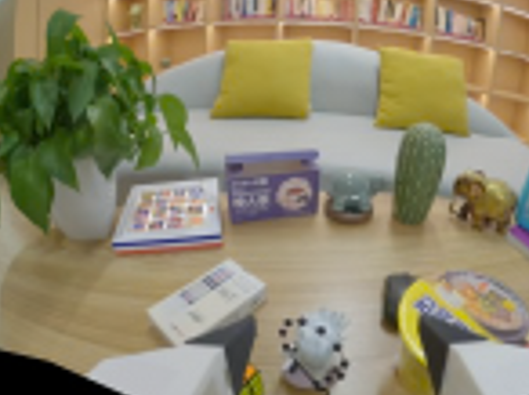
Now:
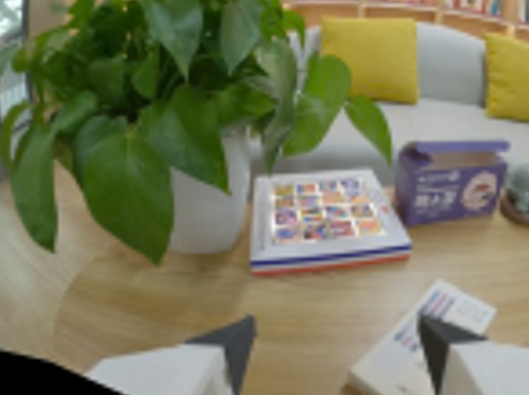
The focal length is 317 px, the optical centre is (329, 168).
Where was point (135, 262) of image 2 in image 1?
[49, 248]
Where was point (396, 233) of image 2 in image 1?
[211, 226]
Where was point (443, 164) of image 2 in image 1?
[252, 172]
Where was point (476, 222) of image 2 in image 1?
[299, 220]
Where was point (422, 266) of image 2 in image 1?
[232, 252]
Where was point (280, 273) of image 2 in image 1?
[132, 253]
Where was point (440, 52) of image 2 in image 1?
[335, 68]
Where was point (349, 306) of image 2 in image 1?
[168, 276]
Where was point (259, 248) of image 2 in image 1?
[118, 234]
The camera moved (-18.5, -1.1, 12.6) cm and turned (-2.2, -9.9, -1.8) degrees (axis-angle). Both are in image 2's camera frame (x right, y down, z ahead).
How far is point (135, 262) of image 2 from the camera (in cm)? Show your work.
Same point in image 1: (49, 248)
Lens distortion: too large to triangulate
Depth by eye ≈ 34.7 cm
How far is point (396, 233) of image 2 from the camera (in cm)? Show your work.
Same point in image 1: (211, 226)
Lens distortion: too large to triangulate
Depth by eye ≈ 37.7 cm
